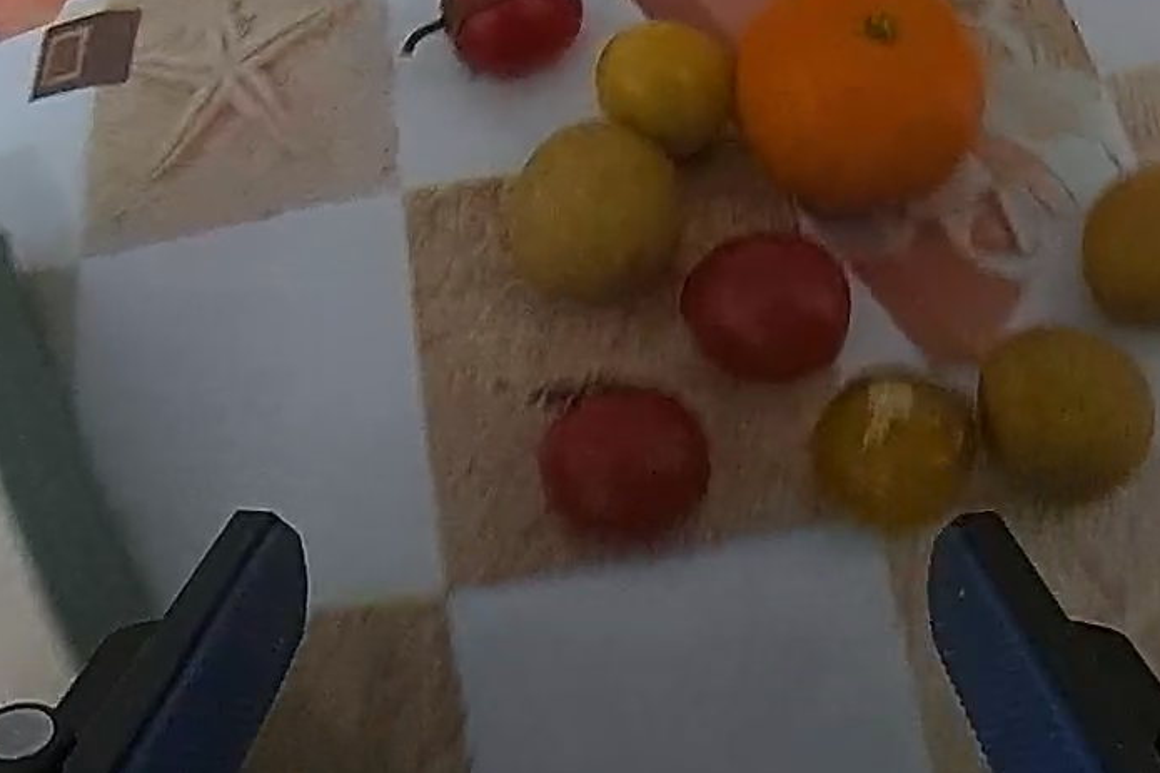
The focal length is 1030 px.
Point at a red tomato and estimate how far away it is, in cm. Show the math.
Pixel: (766, 306)
Endpoints: (680, 307), (850, 307)
Apparent size = 850 - 680 = 170 px
True size ≈ 2.4 cm
Depth = focal length * true size / apparent size = 1030 * 2.4 / 170 = 14.5 cm
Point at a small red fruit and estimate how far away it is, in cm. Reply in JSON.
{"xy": [506, 12], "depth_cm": 16.4}
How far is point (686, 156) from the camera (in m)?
0.16
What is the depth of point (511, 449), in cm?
15.0
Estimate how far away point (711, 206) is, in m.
0.16
